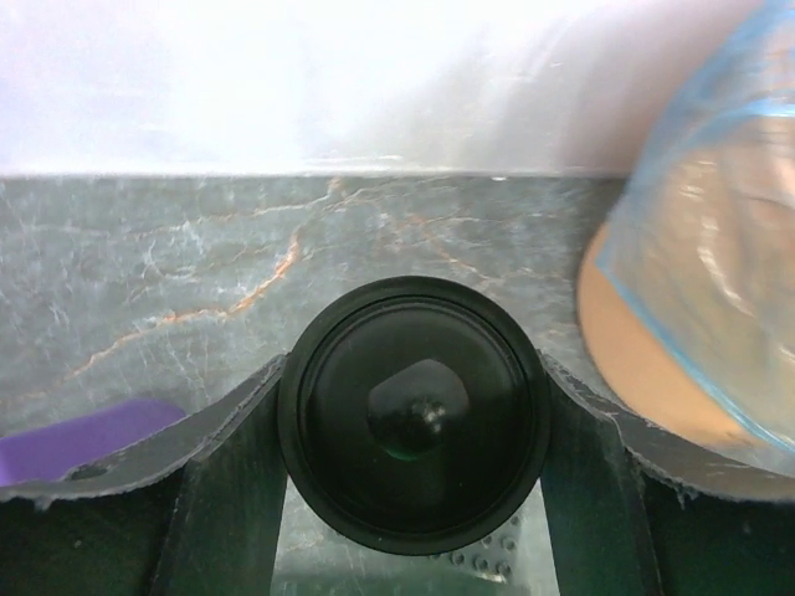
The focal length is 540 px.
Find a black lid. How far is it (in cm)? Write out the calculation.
Position in the image: (416, 388)
Edges: (414, 277), (414, 554)
Span in the image = 554 - 277 = 277 px
Real span ≈ 6.0 cm
Depth = focal length * real span / span in the image = 540 * 6.0 / 277 = 11.7 cm
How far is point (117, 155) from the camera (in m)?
0.399
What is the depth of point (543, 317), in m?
0.429
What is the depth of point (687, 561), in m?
0.061
